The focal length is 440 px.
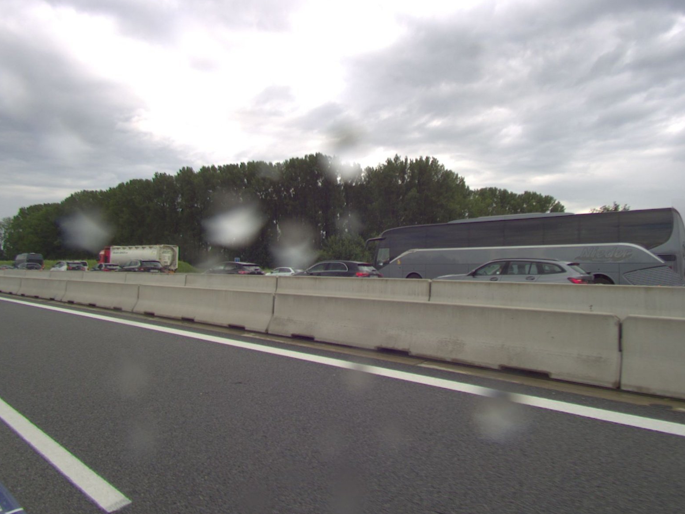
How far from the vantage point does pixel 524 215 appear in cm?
1958

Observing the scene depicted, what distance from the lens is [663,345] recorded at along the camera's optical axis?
16.2 feet

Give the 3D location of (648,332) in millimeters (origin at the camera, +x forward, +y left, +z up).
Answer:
(5006, -3382, -808)

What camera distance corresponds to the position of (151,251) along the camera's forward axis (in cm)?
4931

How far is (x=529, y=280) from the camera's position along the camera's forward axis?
11902 mm

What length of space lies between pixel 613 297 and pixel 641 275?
947 cm

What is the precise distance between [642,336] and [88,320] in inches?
458

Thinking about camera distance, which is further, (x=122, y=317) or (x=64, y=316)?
(x=64, y=316)

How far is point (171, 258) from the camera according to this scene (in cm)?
4871

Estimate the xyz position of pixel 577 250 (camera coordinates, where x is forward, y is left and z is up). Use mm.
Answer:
(18099, -9426, 268)

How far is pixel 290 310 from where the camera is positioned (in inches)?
338

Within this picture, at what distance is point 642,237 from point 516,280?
8038 mm

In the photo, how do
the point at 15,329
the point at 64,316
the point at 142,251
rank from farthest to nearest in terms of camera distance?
the point at 142,251
the point at 64,316
the point at 15,329

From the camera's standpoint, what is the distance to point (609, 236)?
17.4 metres

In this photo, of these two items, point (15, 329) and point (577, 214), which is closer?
point (15, 329)

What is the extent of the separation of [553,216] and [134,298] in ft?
53.8

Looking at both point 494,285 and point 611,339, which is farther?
point 494,285

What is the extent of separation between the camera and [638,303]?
28.8ft

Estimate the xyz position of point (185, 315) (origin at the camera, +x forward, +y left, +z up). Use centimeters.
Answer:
(1088, 394, -142)

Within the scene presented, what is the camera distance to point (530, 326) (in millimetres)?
5765

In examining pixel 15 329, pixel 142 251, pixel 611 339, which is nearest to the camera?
pixel 611 339

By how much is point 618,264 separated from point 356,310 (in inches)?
553

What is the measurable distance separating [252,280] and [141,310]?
4.65m
